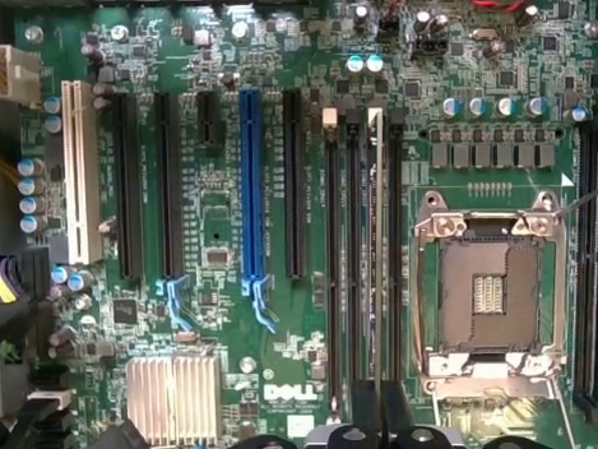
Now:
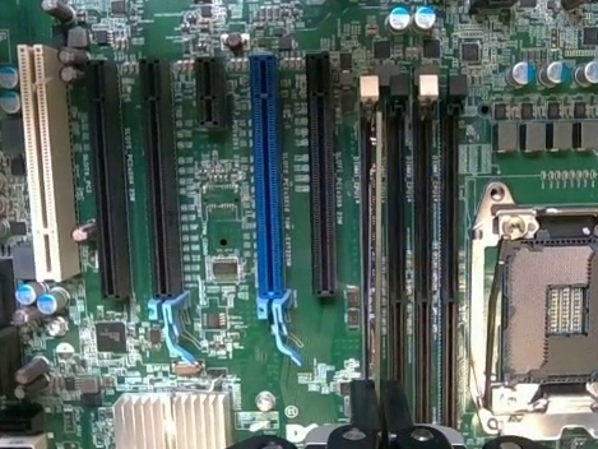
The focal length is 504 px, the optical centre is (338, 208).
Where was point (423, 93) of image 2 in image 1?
[370, 122]
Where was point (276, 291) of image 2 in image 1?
[256, 274]
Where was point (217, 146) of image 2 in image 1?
[213, 159]
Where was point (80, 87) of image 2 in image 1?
[107, 112]
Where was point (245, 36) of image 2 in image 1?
[236, 75]
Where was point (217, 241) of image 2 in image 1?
[211, 235]
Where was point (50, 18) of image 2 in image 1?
[85, 59]
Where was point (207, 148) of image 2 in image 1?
[205, 161]
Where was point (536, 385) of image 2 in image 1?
[465, 355]
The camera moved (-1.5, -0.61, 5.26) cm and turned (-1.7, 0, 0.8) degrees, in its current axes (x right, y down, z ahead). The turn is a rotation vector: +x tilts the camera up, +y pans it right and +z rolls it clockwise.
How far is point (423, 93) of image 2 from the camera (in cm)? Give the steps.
In image 1: (370, 122)
Lens distortion: small
Corrected for the turn = (370, 122) rotated by (1.7, 0, -0.8) degrees = (369, 106)
Shift in x = 369 − 423 = -54 px
Pixels from centre = 369 − 338 = 31 px
Depth = (focal length × move right − pixels from centre × move ahead) / shift = (504 × (-1.5) − 31 × 5.26) / (-54) = (-756 − 163.06) / (-54) = -919.06 / (-54) = 17.0 cm
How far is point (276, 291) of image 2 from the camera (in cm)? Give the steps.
In image 1: (256, 274)
Lens distortion: small
Corrected for the turn = (256, 274) rotated by (1.7, 0, -0.8) degrees = (257, 260)
Shift in y = 260 − 291 = -31 px
Pixels from centre = 260 − 208 = 52 px
Depth = (focal length × move down − pixels from centre × move ahead) / shift = (504 × (-0.61) − 52 × 5.26) / (-31) = (-307.44 − 273.52) / (-31) = -580.96 / (-31) = 18.7 cm
